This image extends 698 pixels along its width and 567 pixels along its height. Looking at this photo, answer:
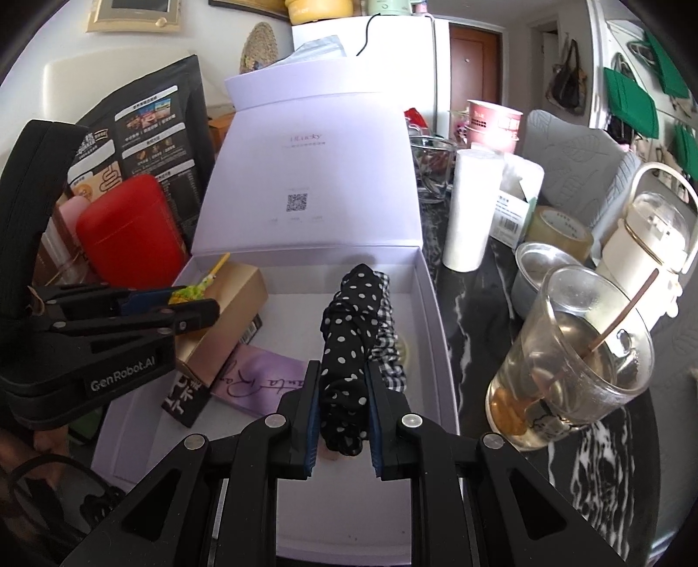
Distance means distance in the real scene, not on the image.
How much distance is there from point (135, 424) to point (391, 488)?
19.1cm

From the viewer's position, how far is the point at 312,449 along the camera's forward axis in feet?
0.23

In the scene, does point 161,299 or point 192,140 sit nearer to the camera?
point 161,299

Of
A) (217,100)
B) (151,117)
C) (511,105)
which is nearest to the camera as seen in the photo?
(151,117)

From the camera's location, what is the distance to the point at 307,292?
10.33 inches

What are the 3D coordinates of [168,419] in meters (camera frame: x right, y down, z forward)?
(-0.145, 0.102, 0.172)

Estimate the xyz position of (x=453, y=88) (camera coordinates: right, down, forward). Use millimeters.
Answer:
(1414, -2672, 2449)

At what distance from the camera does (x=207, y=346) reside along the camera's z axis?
6.67 inches

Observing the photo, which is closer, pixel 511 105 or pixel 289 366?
pixel 289 366

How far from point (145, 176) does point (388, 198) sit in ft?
0.76

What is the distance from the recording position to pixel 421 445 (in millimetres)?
64

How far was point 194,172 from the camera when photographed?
25.5 centimetres

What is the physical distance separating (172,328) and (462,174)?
25.2 cm

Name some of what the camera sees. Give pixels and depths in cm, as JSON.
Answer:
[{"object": "dotted scrunchie", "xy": [349, 322], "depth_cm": 12.7}]

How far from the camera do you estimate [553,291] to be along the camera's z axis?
0.11 m

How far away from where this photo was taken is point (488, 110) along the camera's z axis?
261 millimetres

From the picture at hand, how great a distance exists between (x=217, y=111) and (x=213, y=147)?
0.989ft

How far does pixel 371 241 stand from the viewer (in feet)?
0.72
